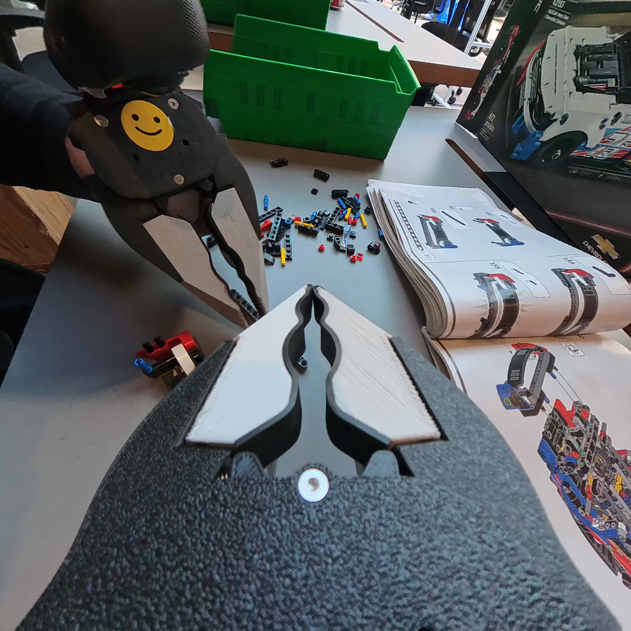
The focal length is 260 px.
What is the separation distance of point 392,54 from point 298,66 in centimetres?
25.4

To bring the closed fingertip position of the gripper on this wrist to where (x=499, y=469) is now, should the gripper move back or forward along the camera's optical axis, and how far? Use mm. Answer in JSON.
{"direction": "back", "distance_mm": 94}

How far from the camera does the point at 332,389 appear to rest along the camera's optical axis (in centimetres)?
7.7

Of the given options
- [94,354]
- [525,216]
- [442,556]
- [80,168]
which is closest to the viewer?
[442,556]

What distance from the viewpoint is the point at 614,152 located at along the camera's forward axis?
0.335m

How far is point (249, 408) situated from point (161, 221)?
15.2cm

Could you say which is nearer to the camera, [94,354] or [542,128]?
[94,354]

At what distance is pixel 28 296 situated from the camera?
24.1 centimetres

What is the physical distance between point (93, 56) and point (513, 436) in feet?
1.011

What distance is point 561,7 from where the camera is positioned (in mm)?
380

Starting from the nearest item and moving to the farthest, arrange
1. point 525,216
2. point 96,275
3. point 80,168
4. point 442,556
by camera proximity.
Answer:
point 442,556 < point 80,168 < point 96,275 < point 525,216

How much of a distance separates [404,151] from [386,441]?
1.766 ft

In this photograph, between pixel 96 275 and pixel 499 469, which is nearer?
pixel 499 469

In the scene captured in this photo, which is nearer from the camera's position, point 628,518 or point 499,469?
point 499,469

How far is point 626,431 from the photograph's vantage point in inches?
8.50

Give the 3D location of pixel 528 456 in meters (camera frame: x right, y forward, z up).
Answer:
(0.159, 0.198, -0.105)

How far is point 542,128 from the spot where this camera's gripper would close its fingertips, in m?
0.526

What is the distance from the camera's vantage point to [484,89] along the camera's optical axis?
50.9 centimetres

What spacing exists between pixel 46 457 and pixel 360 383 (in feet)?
0.713

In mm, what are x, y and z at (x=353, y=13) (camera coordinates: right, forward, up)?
(110, 758, 865)

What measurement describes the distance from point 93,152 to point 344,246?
0.226 metres

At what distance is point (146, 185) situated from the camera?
0.512 feet

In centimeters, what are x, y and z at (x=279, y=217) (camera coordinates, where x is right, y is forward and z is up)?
(-4.2, 31.2, 11.5)

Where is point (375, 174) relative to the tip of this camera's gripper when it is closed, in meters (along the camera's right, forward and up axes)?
(0.095, 0.261, 0.206)

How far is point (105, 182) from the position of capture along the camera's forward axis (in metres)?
0.147

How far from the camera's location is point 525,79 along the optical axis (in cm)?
43.8

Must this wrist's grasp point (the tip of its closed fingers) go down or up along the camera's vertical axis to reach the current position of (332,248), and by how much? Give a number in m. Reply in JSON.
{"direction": "up", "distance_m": 0.064}
